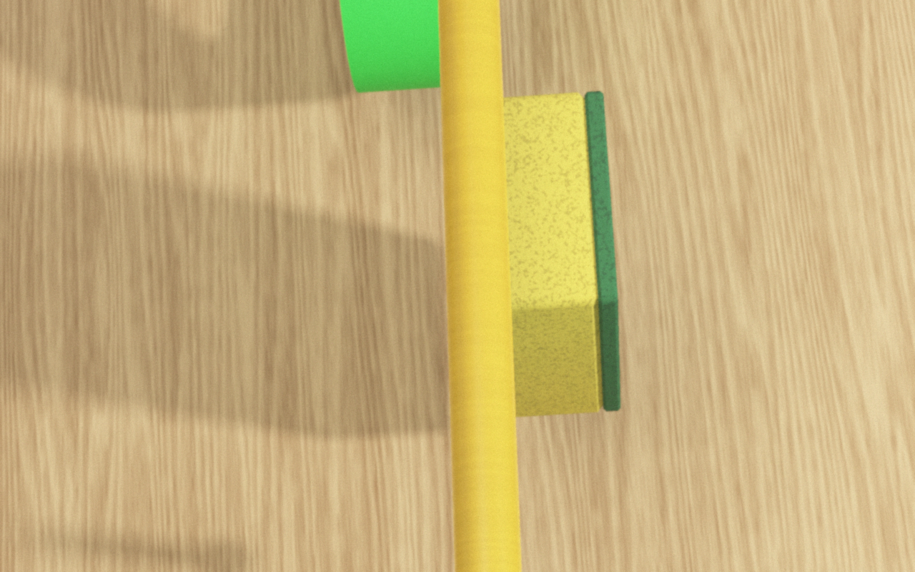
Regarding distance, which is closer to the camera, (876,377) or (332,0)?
(876,377)

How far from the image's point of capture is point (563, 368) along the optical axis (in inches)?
32.04

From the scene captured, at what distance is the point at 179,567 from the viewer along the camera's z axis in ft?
2.98

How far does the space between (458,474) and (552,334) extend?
0.338 feet

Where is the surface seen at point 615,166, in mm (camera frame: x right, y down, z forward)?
(59, -45, 955)

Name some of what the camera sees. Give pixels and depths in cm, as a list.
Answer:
- sponge [561,255]: 76.5 cm

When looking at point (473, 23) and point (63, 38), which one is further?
point (63, 38)

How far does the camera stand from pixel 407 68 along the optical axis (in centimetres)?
87.6

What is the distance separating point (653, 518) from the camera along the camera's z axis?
0.90 metres

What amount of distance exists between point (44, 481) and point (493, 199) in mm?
278

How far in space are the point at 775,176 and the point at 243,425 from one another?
219 mm

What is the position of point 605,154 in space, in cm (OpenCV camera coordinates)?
(4.5, -4.0, 77.6)

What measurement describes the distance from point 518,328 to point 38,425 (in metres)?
0.23

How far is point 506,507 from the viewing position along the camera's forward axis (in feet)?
2.25

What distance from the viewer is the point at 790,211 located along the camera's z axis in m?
0.94

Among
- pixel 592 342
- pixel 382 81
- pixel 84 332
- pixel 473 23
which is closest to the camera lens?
pixel 473 23

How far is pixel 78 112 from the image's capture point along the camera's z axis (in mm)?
979

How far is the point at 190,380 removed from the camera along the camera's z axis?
3.068ft
